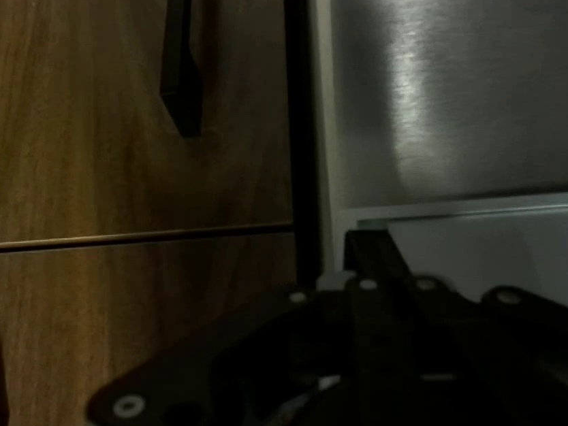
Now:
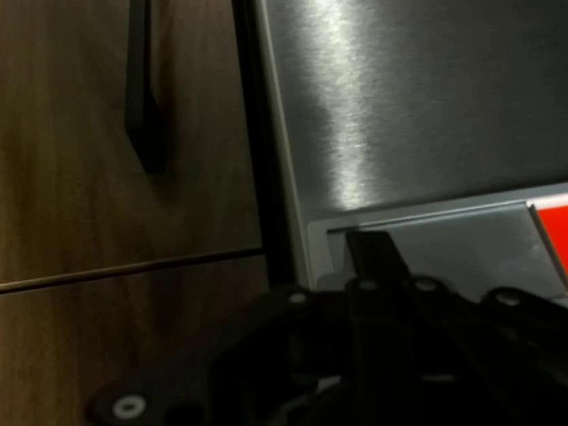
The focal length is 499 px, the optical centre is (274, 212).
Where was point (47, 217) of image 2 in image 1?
[85, 175]
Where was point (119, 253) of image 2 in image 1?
[152, 218]
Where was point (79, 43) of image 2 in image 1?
out of view
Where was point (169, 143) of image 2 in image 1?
[207, 104]
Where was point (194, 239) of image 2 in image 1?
[225, 210]
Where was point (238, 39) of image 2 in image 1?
out of view
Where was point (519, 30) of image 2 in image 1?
out of view
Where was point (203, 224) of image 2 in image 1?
[236, 194]
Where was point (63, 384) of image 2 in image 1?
[95, 343]
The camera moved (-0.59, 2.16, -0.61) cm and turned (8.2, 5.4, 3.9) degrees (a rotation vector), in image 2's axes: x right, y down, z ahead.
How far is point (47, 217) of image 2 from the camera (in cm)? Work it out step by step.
Match in image 1: (85, 175)
Lens distortion: small
Without the rotation = (85, 175) rotated by (-8.2, -5.4, -3.9) degrees = (29, 262)
Shift in y = 262 - 217 = 45 px
Pixels from centre = 262 - 212 = 50 px
Depth = (focal length × move down - pixels from centre × move ahead) / shift = (499 × 2.16 - 50 × (-0.61)) / 45 = (1077.84 - (-30.5)) / 45 = 1108.34 / 45 = 24.6 cm
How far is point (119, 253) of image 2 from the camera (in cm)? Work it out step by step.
Match in image 1: (152, 218)
Lens distortion: small
Without the rotation = (152, 218) rotated by (-8.2, -5.4, -3.9) degrees = (102, 302)
Shift in y = 302 - 253 = 49 px
Pixels from centre = 302 - 212 = 90 px
Depth = (focal length × move down - pixels from centre × move ahead) / shift = (499 × 2.16 - 90 × (-0.61)) / 49 = (1077.84 - (-54.9)) / 49 = 1132.74 / 49 = 23.1 cm
